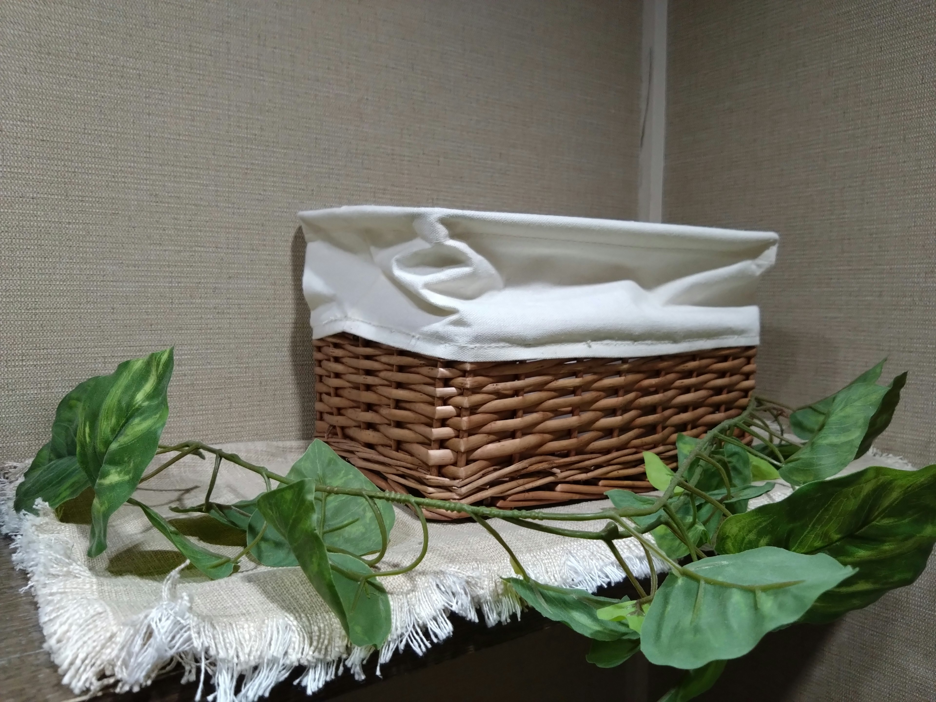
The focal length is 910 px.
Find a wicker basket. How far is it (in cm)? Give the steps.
Pixel: (517, 419)
Edge pixels: (318, 423), (745, 404)
Size in the image = sqrt((745 - 318)^2 + (423 - 404)^2) = 427 px
True size ≈ 30.4 cm
Depth = focal length * true size / size in the image = 910 * 30.4 / 427 = 64.8 cm
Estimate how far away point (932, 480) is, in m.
0.421
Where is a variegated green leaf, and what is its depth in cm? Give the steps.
Pixel: (121, 434)
Edge pixels: (89, 554), (151, 354)
Size in the image = sqrt((151 - 89)^2 + (554 - 354)^2) = 209 px
True size ≈ 11.2 cm
Depth = focal length * true size / size in the image = 910 * 11.2 / 209 = 48.8 cm
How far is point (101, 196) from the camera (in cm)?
69.8
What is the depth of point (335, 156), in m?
0.811
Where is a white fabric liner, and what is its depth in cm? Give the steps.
Pixel: (531, 285)
Edge pixels: (306, 273), (752, 292)
Size in the image = sqrt((752 - 306)^2 + (292 - 273)^2) = 446 px
True size ≈ 31.2 cm
Depth = focal length * true size / size in the image = 910 * 31.2 / 446 = 63.7 cm
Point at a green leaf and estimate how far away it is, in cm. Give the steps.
Pixel: (732, 603)
Edge pixels: (642, 640), (837, 561)
Size in the image = sqrt((837 - 642)^2 + (640 - 561)^2) = 210 px
True size ≈ 9.1 cm
Depth = focal length * true size / size in the image = 910 * 9.1 / 210 = 39.4 cm
